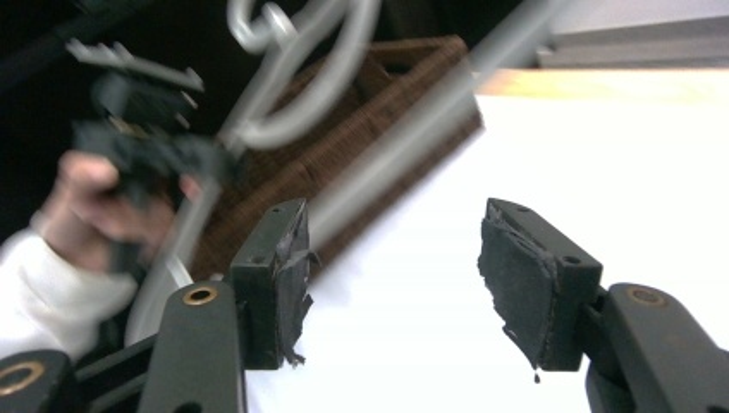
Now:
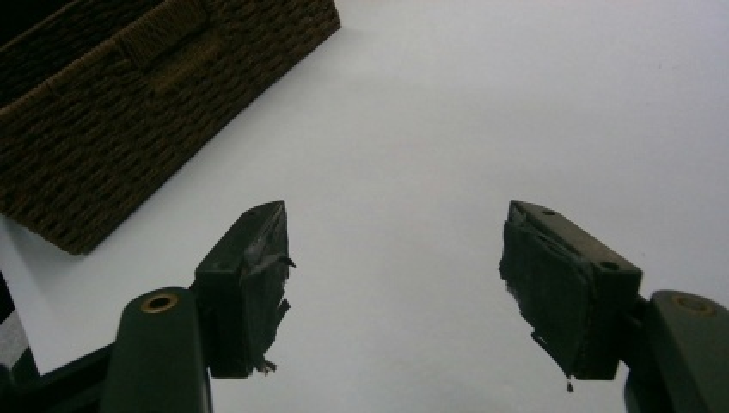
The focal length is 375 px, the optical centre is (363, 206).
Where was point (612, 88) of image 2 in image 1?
out of view
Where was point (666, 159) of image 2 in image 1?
out of view
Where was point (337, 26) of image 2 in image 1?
[478, 126]
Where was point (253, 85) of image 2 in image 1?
[401, 187]
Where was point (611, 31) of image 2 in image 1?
out of view
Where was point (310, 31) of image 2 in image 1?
[455, 136]
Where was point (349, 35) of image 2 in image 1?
[493, 138]
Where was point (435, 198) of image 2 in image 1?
hidden
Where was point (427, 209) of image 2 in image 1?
hidden
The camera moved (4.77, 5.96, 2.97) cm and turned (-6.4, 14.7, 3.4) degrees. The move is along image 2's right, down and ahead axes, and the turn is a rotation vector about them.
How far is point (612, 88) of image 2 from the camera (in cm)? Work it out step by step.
In image 1: out of view, so can't triangulate
Depth ≈ 26.0 cm
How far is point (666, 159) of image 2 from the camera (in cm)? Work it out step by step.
In image 1: out of view, so can't triangulate
Depth ≈ 21.5 cm
